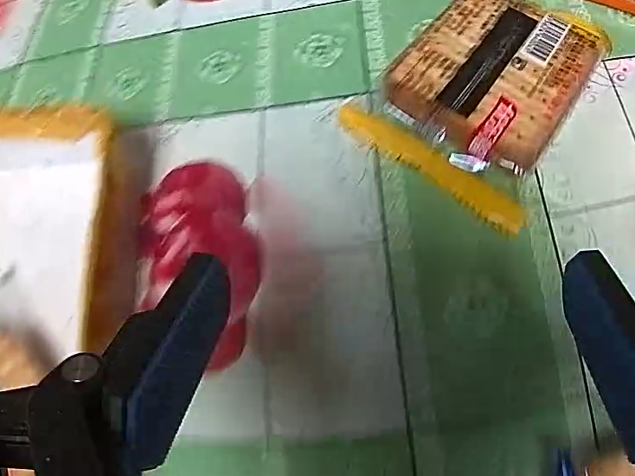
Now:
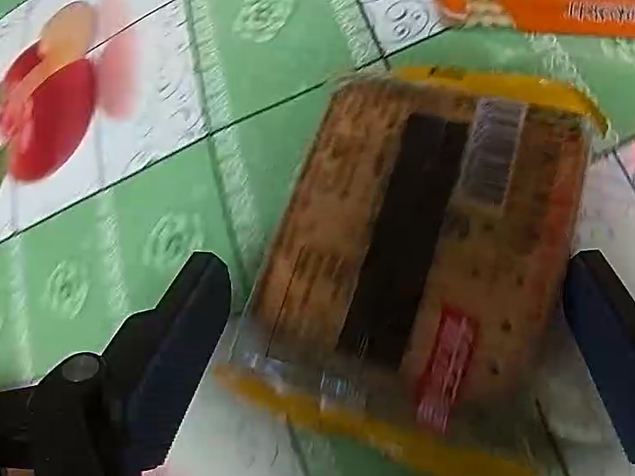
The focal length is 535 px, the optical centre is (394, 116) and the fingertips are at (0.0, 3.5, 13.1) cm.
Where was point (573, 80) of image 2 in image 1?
[587, 23]
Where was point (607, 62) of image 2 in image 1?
[609, 20]
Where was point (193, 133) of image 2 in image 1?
out of view
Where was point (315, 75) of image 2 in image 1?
out of view
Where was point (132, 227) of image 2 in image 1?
[287, 37]
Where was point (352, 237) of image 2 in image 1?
[459, 53]
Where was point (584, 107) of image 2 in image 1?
[599, 34]
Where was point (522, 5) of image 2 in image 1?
out of view
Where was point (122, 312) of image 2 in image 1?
[266, 84]
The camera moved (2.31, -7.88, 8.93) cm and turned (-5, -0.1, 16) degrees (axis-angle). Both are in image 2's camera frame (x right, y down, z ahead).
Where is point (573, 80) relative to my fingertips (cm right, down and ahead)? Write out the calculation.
Same point in image 1: (587, 23)
Lens distortion: too large to triangulate
Depth by eye ≈ 14.6 cm
Right of the camera ≈ 5.1 cm
Down from the camera ≈ -1.0 cm
Offset = (right, down, depth) - fingertips = (5.1, -1.0, 14.6) - (0.0, 3.5, 13.1) = (5.1, -4.5, 1.5) cm
Between the fingers? no
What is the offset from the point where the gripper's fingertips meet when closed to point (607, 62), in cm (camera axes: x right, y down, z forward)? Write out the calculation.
Same point in image 1: (609, 20)
Lens distortion: too large to triangulate
Depth by eye ≈ 14.7 cm
Right of the camera ≈ 6.2 cm
Down from the camera ≈ -1.6 cm
Offset = (right, down, depth) - fingertips = (6.2, -1.6, 14.7) - (0.0, 3.5, 13.1) = (6.2, -5.1, 1.6) cm
Between the fingers? no
